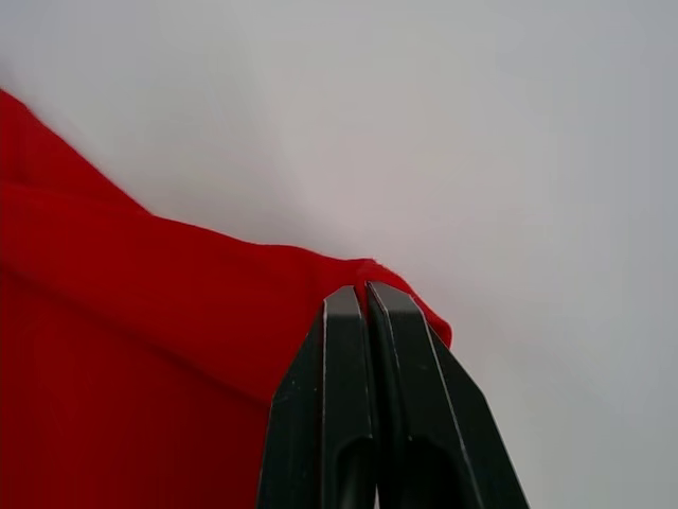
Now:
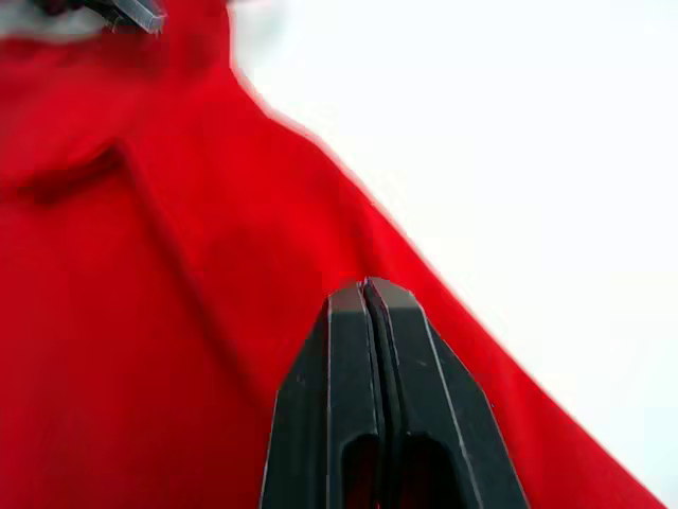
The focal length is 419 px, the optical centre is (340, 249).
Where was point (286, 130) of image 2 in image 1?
out of view
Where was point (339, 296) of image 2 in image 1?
on the gripper
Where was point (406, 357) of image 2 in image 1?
on the gripper
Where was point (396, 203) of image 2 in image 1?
[84, 109]
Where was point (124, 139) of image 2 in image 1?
out of view
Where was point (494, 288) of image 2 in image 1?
[162, 181]
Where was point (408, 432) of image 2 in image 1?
on the gripper
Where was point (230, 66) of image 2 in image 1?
out of view
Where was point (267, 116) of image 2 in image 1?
out of view
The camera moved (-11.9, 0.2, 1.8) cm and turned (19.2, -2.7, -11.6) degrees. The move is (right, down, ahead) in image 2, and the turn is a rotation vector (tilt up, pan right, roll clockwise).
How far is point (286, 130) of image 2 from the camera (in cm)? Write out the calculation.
In image 1: out of view, so can't triangulate
Depth by eye: about 19.7 cm
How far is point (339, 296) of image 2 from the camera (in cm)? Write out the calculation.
In image 1: it moves with the camera, so can't triangulate
Depth by eye: about 8.0 cm
